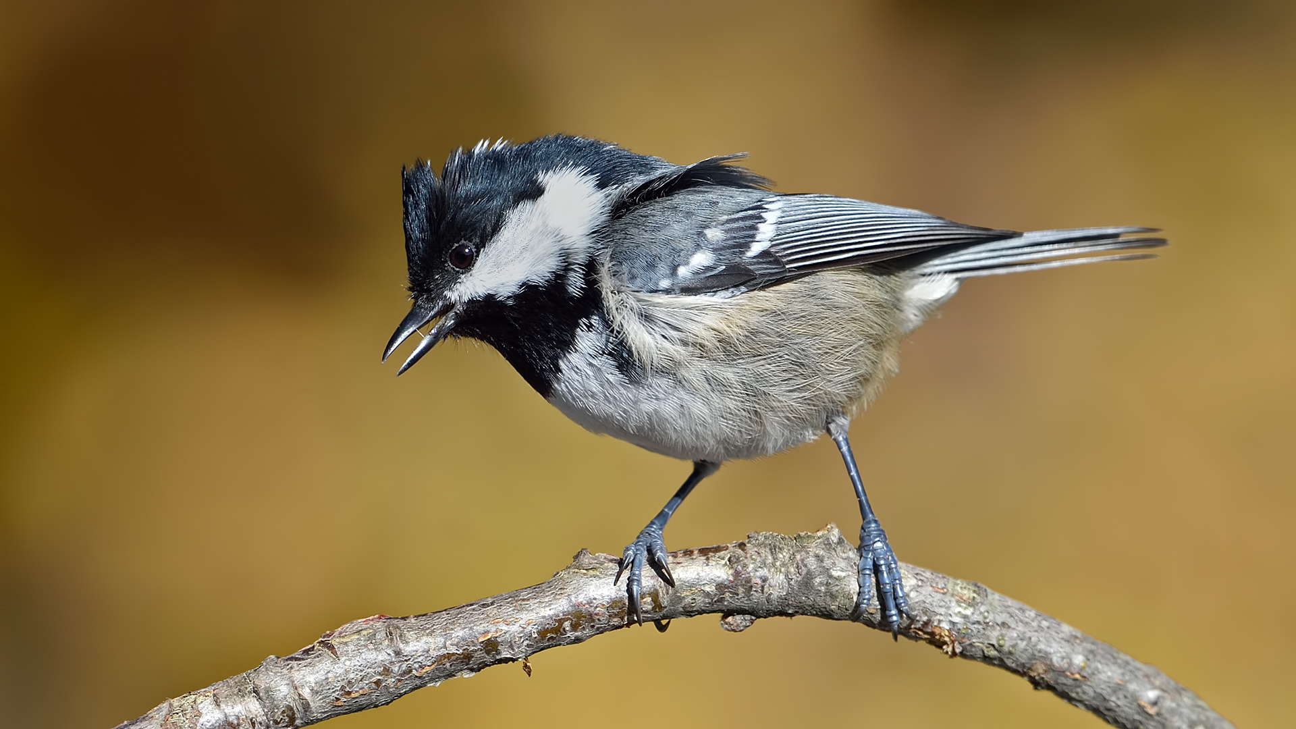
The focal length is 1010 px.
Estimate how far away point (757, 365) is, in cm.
13.0
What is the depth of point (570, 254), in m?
0.13
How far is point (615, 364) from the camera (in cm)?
12.4
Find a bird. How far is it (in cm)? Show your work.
Location: (694, 302)
Endpoints: (408, 257), (1147, 257)
Apparent size = 1147 - 408 = 739 px
Physical size ≈ 9.6 cm
Distance from the camera = focal length * physical size / apparent size = 1010 * 9.6 / 739 = 13.1 cm
